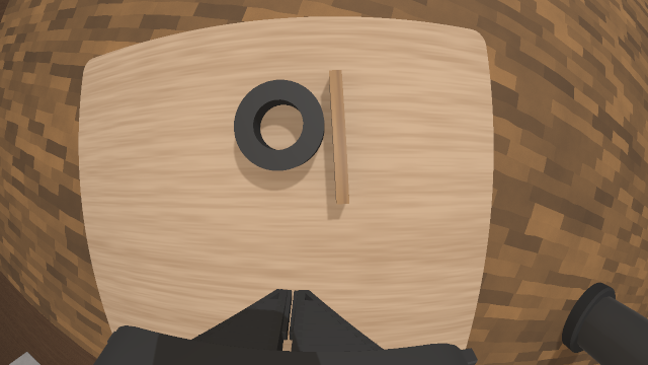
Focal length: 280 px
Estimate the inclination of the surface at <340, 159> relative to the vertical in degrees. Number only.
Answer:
90
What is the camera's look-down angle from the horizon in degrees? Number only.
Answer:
84
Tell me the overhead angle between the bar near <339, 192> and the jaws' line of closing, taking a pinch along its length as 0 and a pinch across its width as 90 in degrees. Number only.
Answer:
86
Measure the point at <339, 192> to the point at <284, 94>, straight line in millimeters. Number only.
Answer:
71
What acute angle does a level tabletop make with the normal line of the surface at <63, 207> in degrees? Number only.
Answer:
90
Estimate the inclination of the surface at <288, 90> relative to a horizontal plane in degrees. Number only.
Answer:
0
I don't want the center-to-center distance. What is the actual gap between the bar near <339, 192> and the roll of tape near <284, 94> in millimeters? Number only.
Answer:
5
